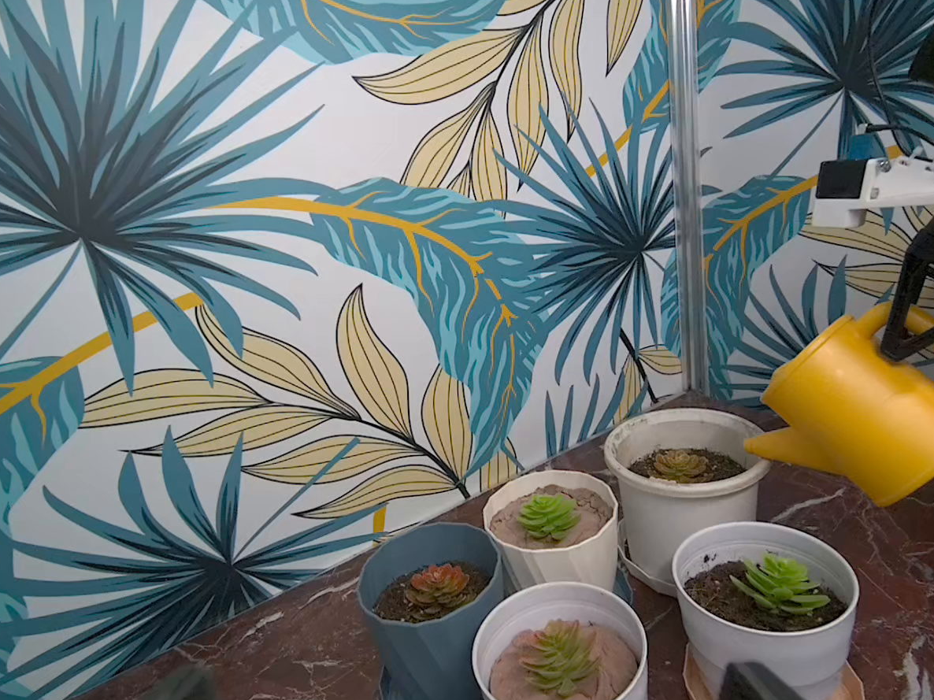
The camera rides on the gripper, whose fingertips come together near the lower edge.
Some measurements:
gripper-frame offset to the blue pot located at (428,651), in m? 0.032 left / 0.295 down / 0.237 forward
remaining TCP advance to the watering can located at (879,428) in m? 0.281
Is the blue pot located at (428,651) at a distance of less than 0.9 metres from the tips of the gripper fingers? yes
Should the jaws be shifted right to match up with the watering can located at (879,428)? yes
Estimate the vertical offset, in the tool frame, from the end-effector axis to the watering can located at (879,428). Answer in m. 0.121 down
